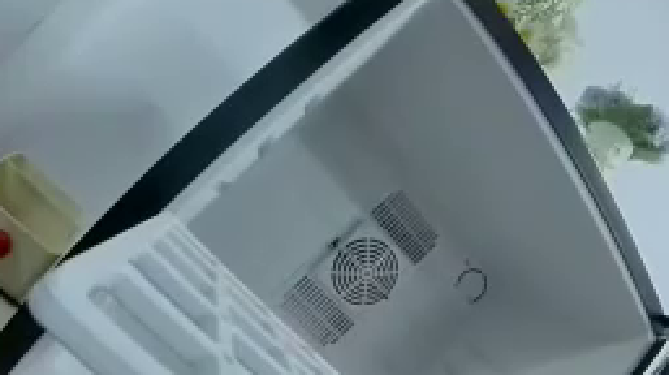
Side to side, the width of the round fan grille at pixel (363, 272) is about 7.6 cm.
